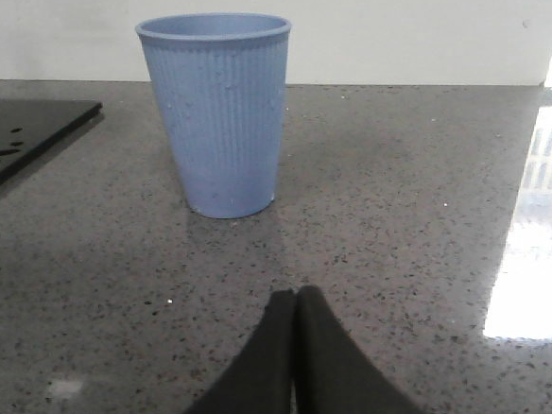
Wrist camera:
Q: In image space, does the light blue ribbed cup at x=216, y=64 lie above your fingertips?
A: Yep
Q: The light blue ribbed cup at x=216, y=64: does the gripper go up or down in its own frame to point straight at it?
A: Up
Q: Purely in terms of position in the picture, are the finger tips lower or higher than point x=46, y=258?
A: Lower
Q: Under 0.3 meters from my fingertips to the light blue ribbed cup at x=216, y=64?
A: Yep
